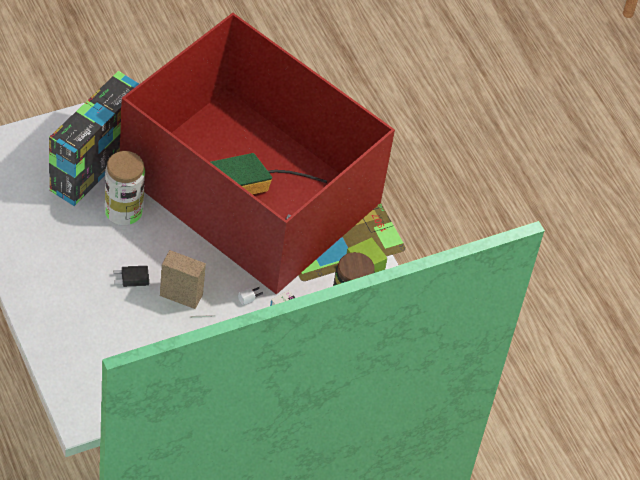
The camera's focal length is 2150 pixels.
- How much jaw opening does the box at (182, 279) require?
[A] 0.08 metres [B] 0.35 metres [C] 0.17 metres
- [A] 0.08 metres
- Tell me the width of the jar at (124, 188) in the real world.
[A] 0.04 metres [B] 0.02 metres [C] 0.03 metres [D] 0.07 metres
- [D] 0.07 metres
